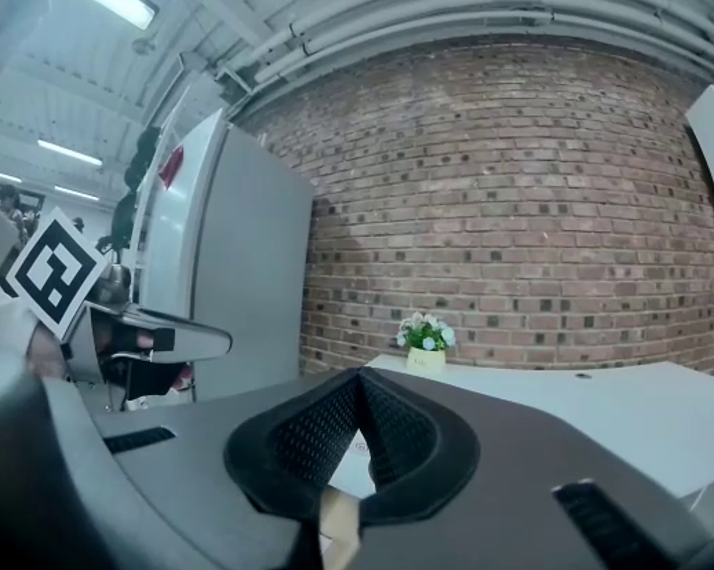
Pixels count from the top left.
<question>is the spot at (x=397, y=110) behind the spot at (x=356, y=445) depth-wise
Answer yes or no.</question>
<answer>yes</answer>
<question>What is the depth value of the spot at (x=353, y=289) (millimeters)?</question>
<answer>roughly 872 mm</answer>
<question>Tell me how far into the scene the spot at (x=470, y=333) sits, measured from the camera. Report lengths in millimeters.</question>
<answer>roughly 669 mm</answer>
<question>Depth to the spot at (x=422, y=382), please. Report lengths in millimeters.</question>
<answer>roughly 87 mm</answer>
<question>For this image, determine the depth of the spot at (x=301, y=121). Report lengths in millimeters.</question>
<answer>roughly 1055 mm</answer>
<question>How far away from the viewer does the spot at (x=433, y=90) sit (millimeters)?</question>
<answer>roughly 708 mm</answer>
<question>Measure the spot at (x=422, y=382) to the spot at (x=301, y=121), straight line. Report lengths in millimeters.</question>
<answer>roughly 1482 mm</answer>
